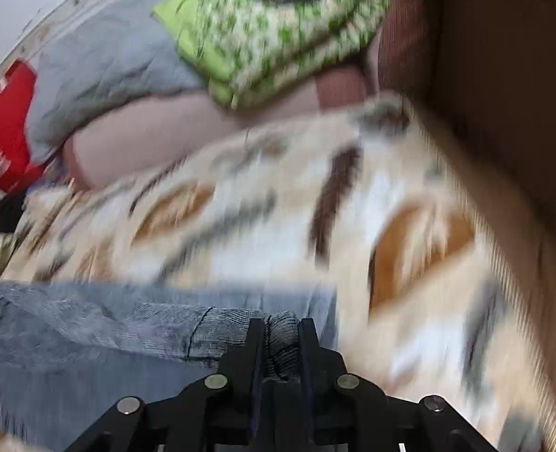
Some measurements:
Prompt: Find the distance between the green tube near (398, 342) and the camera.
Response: not in frame

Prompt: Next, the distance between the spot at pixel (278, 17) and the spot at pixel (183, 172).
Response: 34.5 centimetres

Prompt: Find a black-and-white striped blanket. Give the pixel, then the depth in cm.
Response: black-and-white striped blanket not visible

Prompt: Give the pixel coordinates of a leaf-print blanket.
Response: (253, 229)

